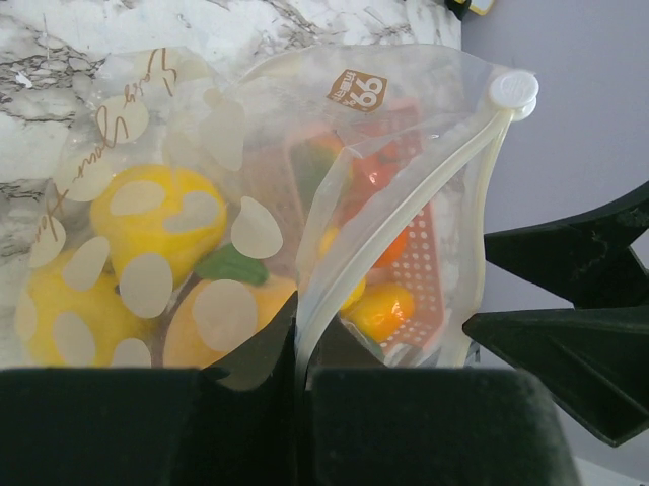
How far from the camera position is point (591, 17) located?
592 millimetres

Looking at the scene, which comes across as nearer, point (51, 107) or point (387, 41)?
point (51, 107)

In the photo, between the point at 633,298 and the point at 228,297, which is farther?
the point at 633,298

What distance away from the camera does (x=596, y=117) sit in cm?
61.0

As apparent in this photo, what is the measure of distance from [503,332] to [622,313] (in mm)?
48

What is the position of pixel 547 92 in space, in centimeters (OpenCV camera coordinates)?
(35.9, -25.6, 64.7)

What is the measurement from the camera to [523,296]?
0.736m

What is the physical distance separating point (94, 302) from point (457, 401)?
8.35 inches

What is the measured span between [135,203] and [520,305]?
2.353 feet

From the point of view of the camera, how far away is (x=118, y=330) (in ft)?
0.633

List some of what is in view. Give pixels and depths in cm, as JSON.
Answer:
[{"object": "bag", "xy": [152, 111], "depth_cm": 27.7}]

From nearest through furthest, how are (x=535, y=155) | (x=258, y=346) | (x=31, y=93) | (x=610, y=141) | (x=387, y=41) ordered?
(x=258, y=346)
(x=31, y=93)
(x=387, y=41)
(x=610, y=141)
(x=535, y=155)

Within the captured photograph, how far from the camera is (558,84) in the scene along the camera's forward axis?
634mm

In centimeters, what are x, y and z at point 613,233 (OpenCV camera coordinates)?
(17.0, -0.9, 23.5)

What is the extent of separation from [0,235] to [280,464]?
26.3 centimetres

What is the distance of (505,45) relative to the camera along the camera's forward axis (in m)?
0.672

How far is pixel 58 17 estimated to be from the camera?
0.253 meters

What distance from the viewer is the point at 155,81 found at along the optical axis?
28.3 centimetres
